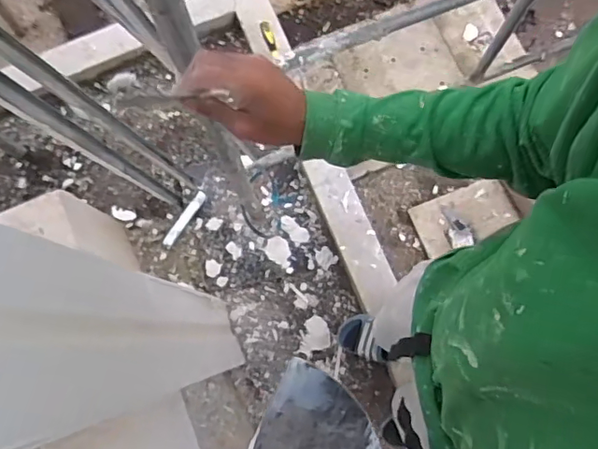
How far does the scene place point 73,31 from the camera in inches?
90.55

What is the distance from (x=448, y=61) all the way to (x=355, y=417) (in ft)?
7.10

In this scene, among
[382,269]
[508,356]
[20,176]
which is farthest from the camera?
[20,176]

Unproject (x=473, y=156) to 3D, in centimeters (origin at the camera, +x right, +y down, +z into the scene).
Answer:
(16.6, -6.5, 49.6)

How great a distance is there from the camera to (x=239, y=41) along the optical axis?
1770 millimetres

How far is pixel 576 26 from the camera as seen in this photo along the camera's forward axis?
2234mm

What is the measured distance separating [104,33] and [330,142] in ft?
4.70

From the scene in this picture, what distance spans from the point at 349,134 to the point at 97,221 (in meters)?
1.02

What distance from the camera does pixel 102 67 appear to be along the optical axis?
170.3 centimetres

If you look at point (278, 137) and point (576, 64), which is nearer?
point (576, 64)

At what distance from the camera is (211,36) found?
5.828ft

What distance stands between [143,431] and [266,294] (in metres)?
0.54

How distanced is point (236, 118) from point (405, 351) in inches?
12.80

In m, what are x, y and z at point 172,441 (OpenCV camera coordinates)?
(-0.308, 0.528, 1.277)

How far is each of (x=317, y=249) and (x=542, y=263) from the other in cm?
132.0

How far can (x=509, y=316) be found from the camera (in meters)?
0.35

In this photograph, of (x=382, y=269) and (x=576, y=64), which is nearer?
(x=576, y=64)

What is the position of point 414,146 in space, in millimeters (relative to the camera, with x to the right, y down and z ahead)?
(111, -75, 502)

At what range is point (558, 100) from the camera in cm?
39.9

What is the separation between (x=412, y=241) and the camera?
2.09 meters

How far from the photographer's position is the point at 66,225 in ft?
3.97

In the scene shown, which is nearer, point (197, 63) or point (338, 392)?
point (338, 392)

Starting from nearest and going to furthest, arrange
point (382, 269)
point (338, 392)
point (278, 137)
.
point (338, 392) < point (278, 137) < point (382, 269)
